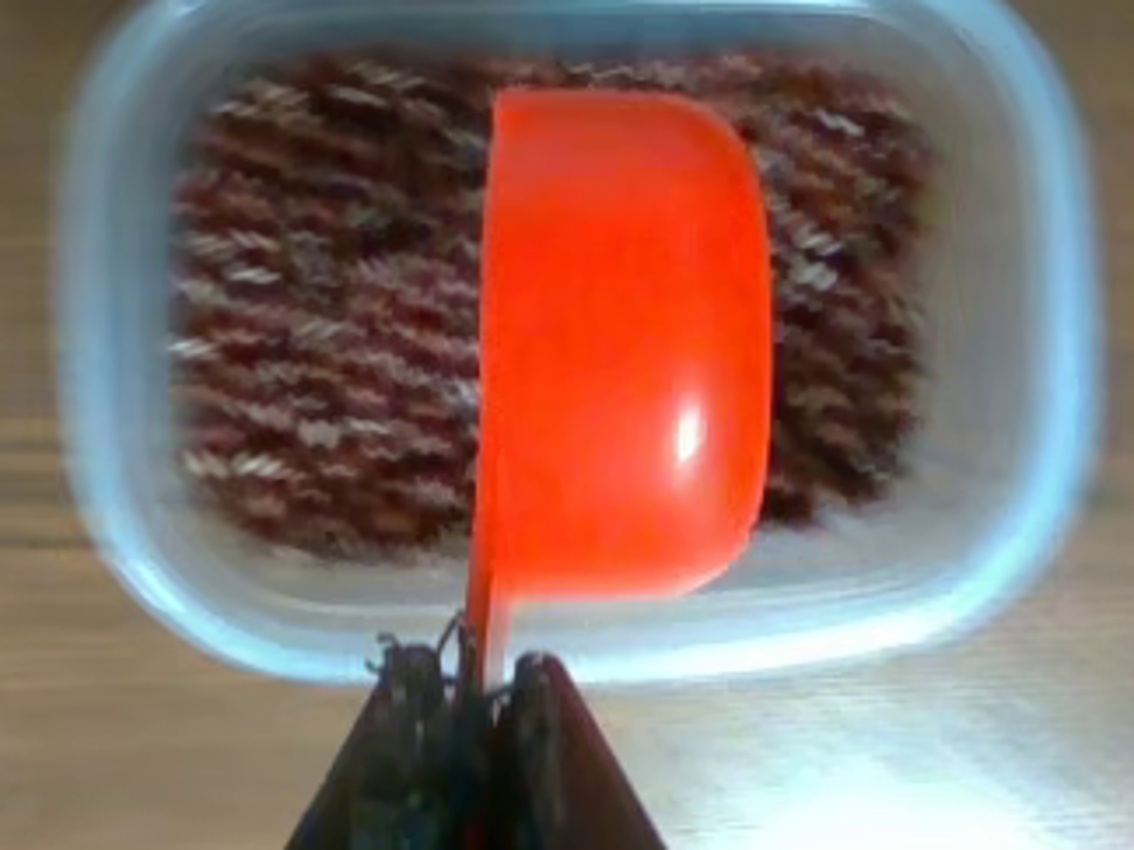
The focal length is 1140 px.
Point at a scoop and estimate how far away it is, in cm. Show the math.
Position in the image: (624, 236)
Edges: (614, 595), (636, 95)
Size in pixels = sqrt((636 - 614)**2 + (595 - 95)**2) = 500 px
Physical size ~ 5.1 cm
Depth = focal length * physical size / size in pixels = 1140 * 5.1 / 500 = 11.6 cm
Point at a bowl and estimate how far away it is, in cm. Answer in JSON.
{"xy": [866, 585], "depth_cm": 18.6}
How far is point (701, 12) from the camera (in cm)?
19.4
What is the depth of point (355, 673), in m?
0.179
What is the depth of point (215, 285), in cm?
19.3
